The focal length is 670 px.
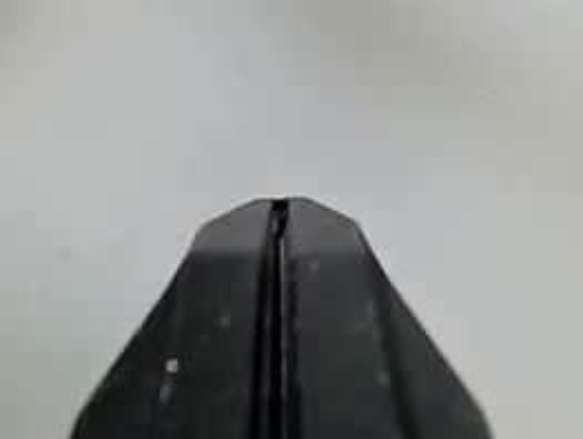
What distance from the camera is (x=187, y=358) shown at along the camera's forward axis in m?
0.067

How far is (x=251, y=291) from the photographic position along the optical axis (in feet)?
0.242

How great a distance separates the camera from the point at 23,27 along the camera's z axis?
0.413ft

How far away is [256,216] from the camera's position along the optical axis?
0.297 feet

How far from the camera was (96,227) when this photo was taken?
11.2 cm

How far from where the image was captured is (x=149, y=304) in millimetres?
107

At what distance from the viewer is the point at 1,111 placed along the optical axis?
117 mm

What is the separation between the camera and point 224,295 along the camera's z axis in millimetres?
74
